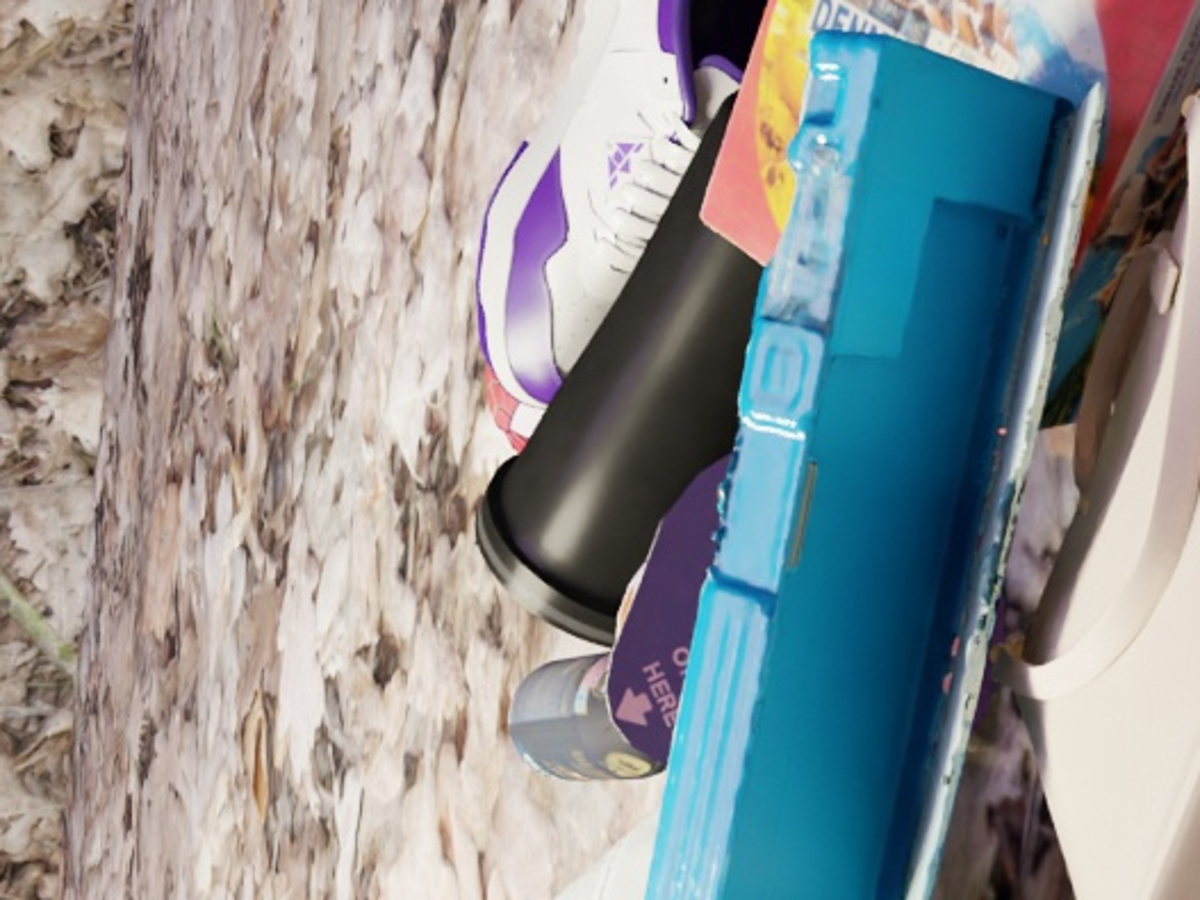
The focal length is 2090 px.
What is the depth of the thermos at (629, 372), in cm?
80.1
